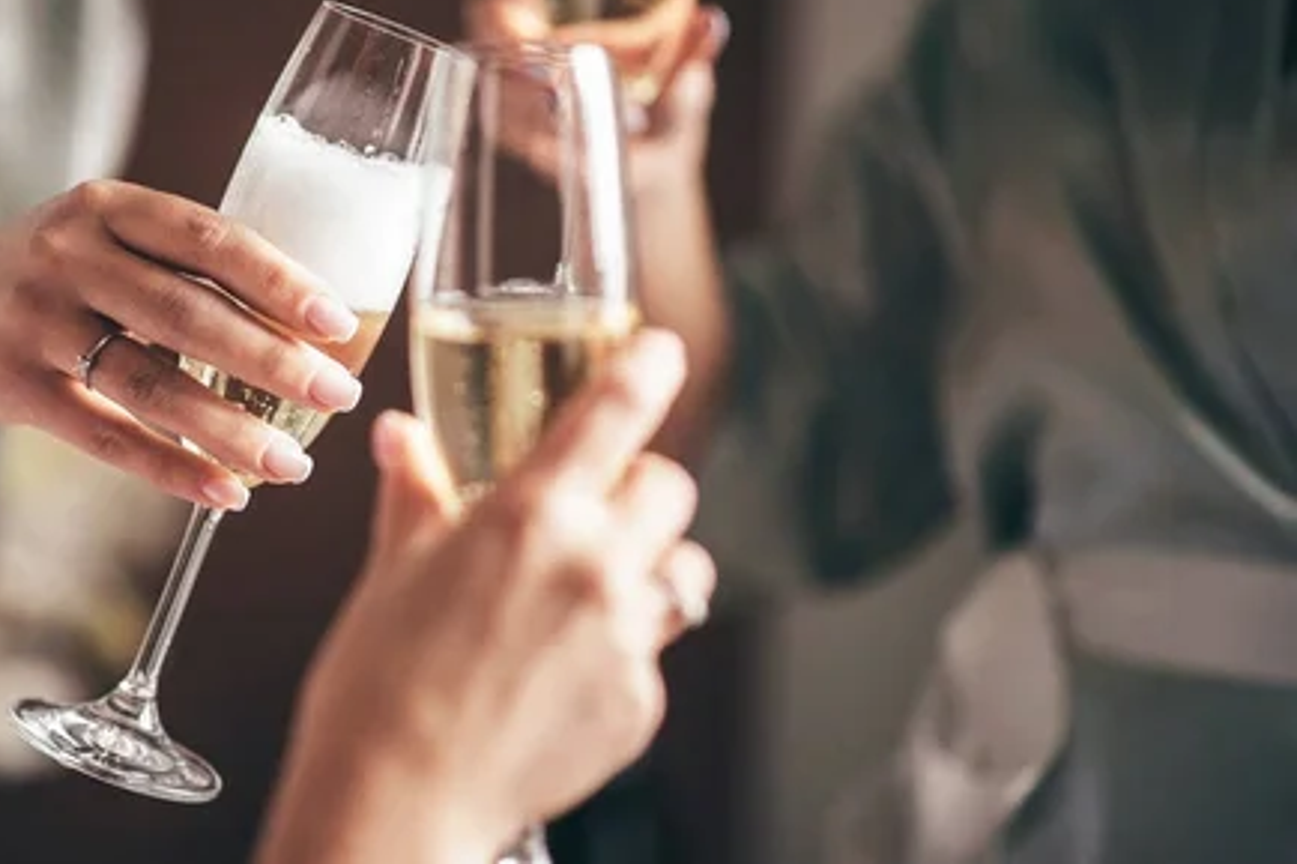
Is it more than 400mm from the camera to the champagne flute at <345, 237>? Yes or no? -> yes
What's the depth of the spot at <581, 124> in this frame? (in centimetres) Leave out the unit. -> 87.3
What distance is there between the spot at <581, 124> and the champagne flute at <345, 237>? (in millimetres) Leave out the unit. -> 105
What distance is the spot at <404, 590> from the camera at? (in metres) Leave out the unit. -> 0.839
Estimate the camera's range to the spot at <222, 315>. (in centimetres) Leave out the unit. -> 75.5
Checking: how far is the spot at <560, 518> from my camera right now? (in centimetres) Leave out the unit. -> 82.9
